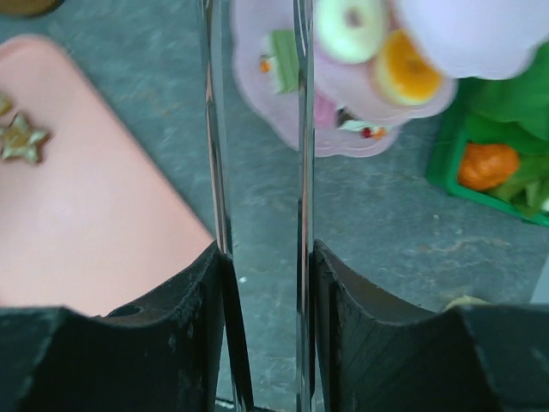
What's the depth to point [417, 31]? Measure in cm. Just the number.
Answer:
21.6
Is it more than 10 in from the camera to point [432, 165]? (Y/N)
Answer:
Y
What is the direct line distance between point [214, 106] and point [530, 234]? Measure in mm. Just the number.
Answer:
523
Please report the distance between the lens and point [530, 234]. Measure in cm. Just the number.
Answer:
53.0
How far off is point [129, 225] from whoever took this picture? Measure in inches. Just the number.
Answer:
14.7
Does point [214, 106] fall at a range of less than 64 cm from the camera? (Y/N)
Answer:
Y
